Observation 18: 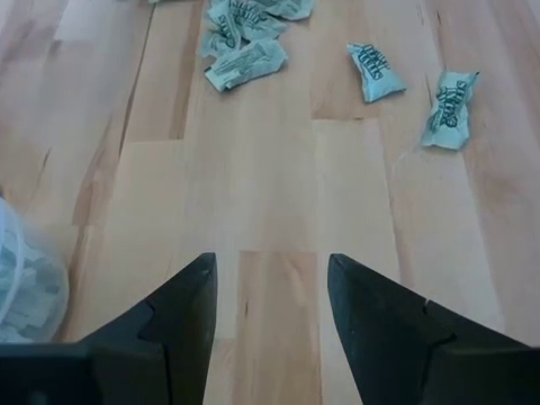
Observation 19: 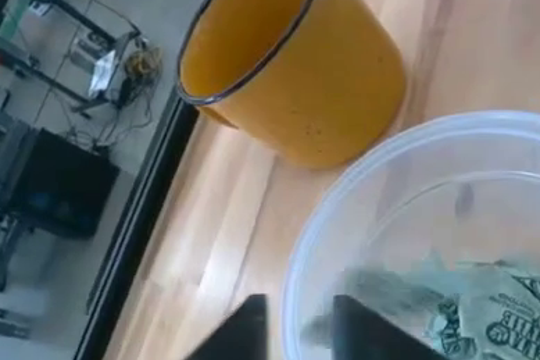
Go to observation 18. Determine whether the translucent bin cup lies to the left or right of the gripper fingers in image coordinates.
left
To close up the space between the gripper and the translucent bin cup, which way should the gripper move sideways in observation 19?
right
